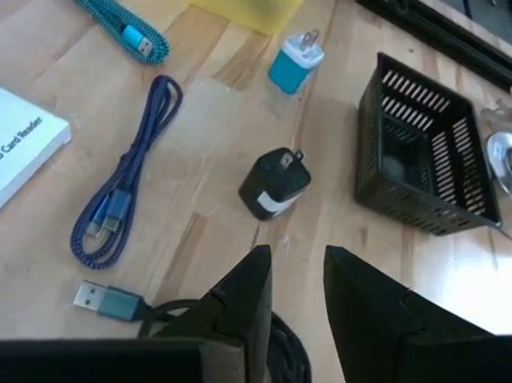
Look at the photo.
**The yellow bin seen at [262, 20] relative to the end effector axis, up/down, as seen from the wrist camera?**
The yellow bin is 10 cm up.

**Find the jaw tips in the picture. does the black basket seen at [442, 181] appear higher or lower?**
In the picture, the black basket seen at [442, 181] appears higher than the jaw tips.

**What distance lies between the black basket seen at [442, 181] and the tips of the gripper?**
28 cm in a straight line.

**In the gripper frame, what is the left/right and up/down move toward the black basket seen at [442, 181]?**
The gripper should go 15 cm to the right and 5 cm down.

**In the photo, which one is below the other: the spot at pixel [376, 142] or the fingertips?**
In the photo, the fingertips are below the spot at pixel [376, 142].

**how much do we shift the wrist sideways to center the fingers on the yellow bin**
Estimate: 2 cm to the left.

